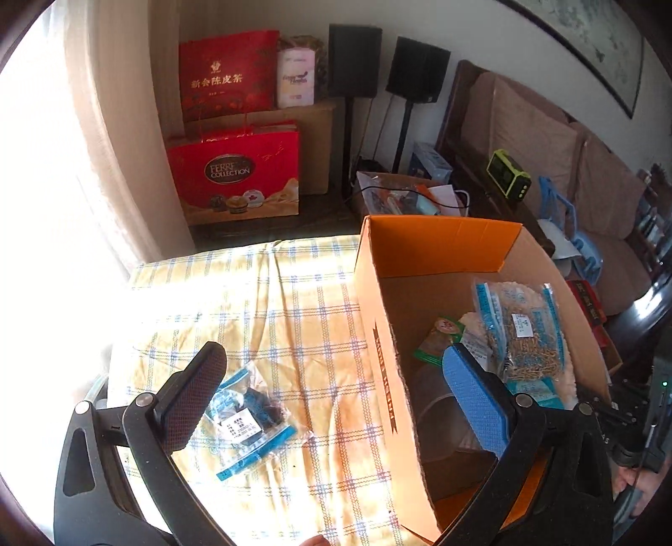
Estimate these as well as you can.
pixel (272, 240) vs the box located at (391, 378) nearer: The box located at (391, 378).
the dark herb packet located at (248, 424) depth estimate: 199 mm.
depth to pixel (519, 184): 505 mm.
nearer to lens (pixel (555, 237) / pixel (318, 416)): Pixel (318, 416).
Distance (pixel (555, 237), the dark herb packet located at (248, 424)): 946 mm.
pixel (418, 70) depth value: 598 mm.
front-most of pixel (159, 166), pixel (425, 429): Pixel (425, 429).
